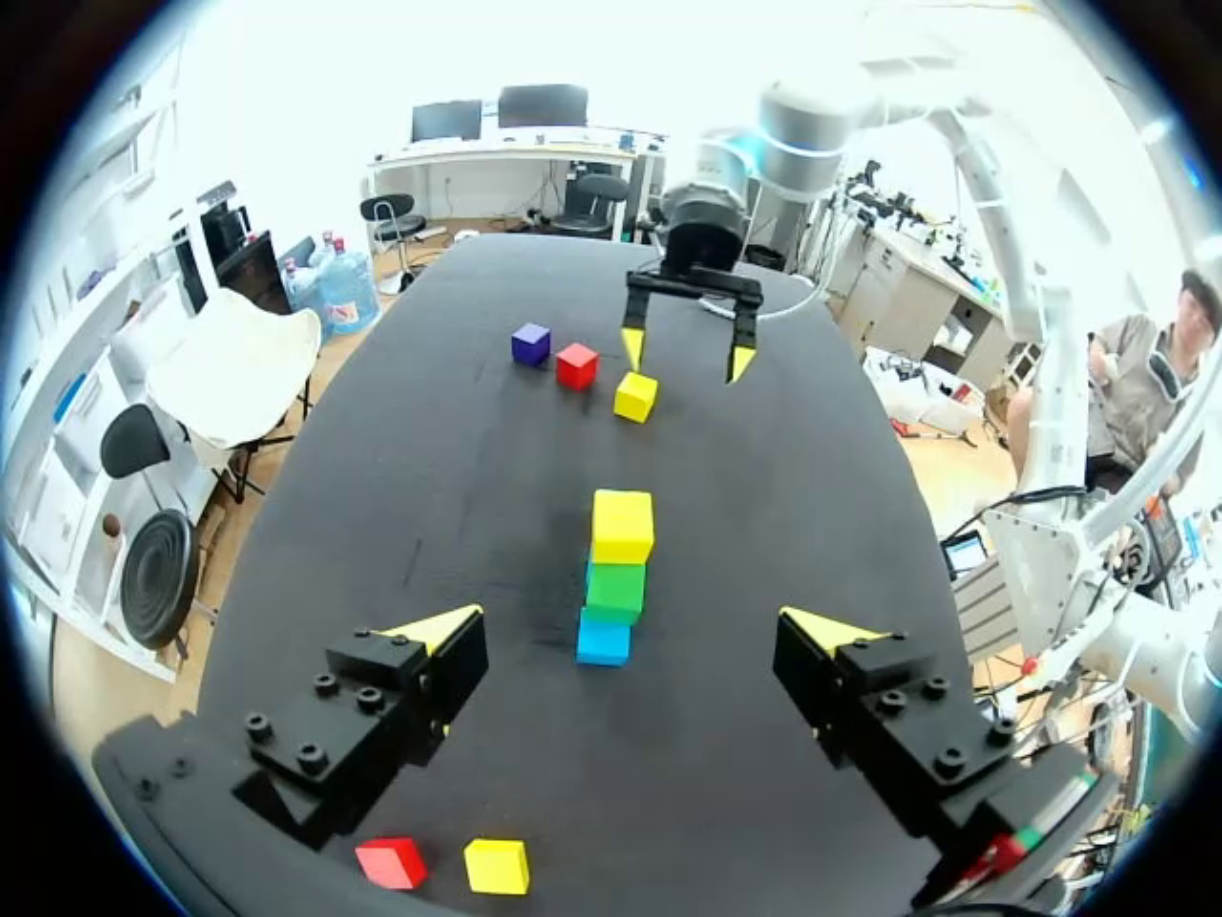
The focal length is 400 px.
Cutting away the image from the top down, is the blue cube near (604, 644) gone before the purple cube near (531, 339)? No
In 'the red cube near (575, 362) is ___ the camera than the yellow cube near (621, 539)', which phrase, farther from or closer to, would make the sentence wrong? Closer to
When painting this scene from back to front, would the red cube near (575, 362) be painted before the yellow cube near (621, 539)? Yes
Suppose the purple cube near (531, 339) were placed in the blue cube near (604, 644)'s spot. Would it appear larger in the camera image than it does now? Yes
